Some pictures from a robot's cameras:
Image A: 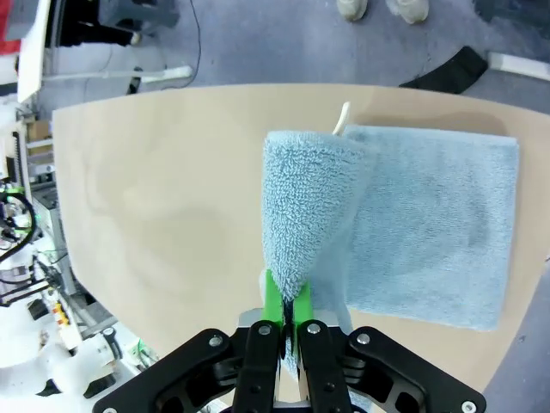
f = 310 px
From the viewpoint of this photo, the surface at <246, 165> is 383 mm away.
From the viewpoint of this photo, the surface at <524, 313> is 227 mm away.
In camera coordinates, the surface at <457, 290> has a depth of 245 mm.
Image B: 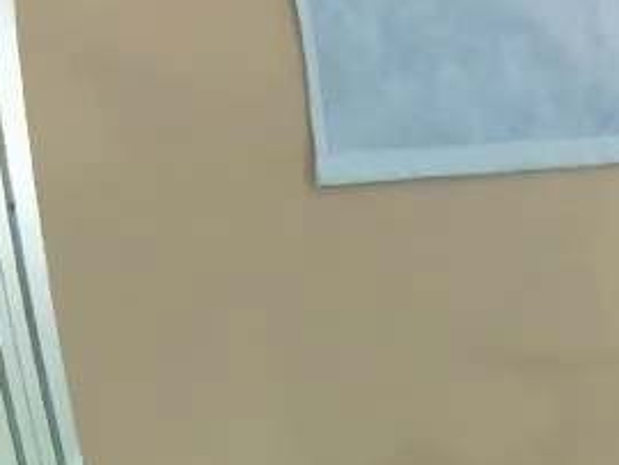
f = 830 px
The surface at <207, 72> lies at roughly 466 mm from the camera.
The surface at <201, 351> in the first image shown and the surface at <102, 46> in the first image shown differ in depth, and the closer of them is the surface at <201, 351> in the first image shown.
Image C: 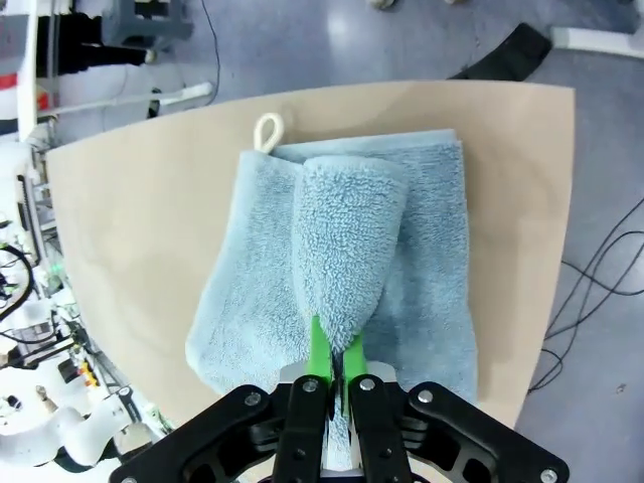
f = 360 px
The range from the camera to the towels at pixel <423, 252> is 192 mm.
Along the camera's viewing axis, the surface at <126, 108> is 2246 mm out.
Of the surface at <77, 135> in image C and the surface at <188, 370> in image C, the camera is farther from the surface at <77, 135> in image C.
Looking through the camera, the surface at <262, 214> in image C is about 225 mm away.
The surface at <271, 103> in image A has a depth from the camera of 343 mm.
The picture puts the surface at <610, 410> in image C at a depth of 879 mm.
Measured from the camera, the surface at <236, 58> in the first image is 1395 mm away.
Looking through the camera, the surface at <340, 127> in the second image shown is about 475 mm away.
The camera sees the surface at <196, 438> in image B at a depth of 465 mm.
